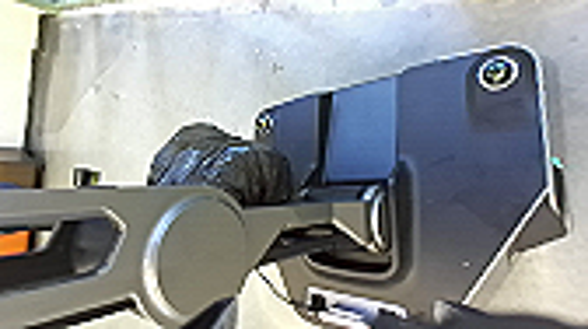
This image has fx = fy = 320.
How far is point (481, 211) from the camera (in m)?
0.488
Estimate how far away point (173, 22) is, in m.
1.595
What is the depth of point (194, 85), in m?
1.453
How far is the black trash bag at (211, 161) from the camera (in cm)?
58.8
